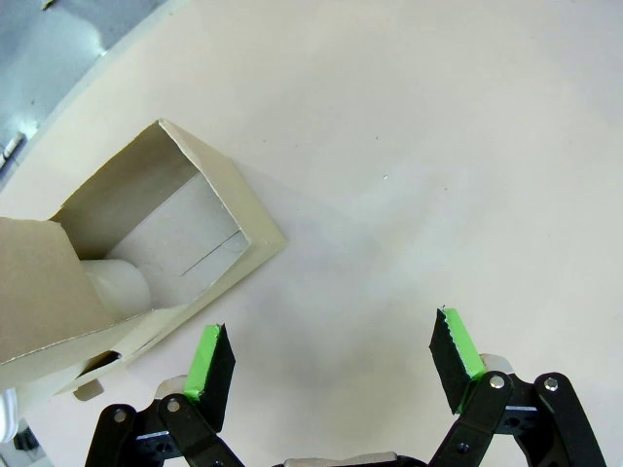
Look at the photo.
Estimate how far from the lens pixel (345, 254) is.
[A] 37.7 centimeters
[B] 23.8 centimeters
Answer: B
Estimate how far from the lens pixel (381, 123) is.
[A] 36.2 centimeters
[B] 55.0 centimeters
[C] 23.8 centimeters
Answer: C
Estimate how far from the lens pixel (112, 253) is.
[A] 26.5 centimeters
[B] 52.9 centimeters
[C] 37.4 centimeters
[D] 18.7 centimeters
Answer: A
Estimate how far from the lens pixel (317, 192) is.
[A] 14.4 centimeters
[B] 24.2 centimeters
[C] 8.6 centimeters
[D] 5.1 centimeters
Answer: B
